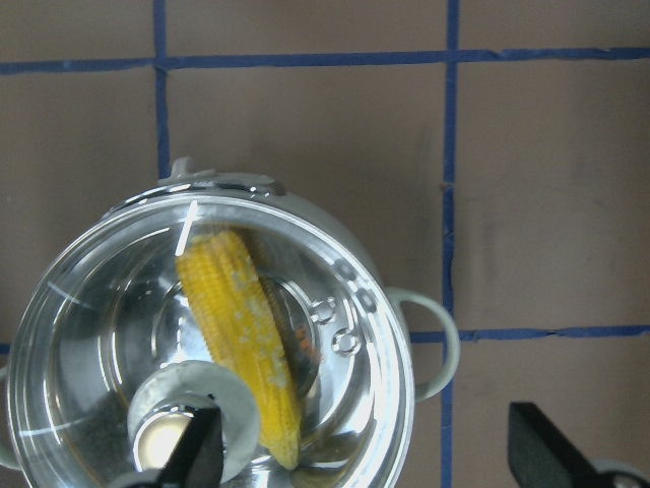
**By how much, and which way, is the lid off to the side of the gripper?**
Left by 6.8 inches

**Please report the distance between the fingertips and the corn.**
6.7 inches

